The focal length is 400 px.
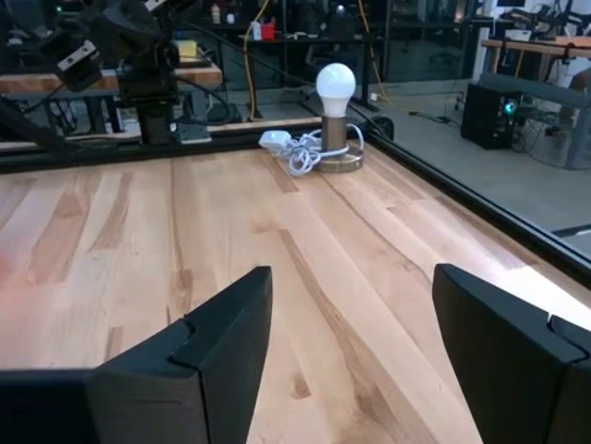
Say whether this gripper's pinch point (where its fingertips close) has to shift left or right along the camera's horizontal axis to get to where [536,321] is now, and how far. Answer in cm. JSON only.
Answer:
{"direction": "right", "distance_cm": 2.5}

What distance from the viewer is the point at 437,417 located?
245 mm

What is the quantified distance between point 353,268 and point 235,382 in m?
0.321

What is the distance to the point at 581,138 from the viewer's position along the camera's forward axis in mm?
2759

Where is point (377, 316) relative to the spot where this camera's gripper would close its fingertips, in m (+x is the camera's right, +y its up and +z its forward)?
(0.049, -0.060, 0.222)

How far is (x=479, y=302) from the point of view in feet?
0.258

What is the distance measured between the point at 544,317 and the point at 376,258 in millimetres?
338

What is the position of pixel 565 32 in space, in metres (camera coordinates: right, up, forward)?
(2.164, 1.516, 3.042)

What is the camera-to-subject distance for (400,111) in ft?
13.831

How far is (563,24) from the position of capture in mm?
2989

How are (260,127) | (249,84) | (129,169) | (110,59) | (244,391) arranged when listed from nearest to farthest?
(244,391) < (110,59) < (129,169) < (260,127) < (249,84)

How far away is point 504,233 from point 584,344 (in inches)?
16.85

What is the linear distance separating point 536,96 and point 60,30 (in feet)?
10.705

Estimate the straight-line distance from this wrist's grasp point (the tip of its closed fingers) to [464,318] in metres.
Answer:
0.029

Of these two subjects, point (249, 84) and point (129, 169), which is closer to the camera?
point (129, 169)

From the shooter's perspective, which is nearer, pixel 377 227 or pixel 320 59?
pixel 377 227

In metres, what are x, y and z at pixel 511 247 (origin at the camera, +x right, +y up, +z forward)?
(0.234, -0.027, 0.418)

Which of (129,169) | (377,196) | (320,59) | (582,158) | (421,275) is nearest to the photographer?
(421,275)

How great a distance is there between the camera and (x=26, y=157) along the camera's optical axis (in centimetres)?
64.8

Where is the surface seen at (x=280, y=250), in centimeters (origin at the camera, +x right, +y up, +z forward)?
(-1.5, -3.0, 42.2)

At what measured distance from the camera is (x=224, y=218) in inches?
19.34

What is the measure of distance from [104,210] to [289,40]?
3247 mm

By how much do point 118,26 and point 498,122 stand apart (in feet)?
10.560

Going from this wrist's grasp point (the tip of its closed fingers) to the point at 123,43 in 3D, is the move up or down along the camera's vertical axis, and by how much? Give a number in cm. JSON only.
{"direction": "up", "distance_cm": 21.5}

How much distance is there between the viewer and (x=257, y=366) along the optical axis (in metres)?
0.092

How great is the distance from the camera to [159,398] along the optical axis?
51 millimetres

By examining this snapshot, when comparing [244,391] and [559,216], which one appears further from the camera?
[559,216]
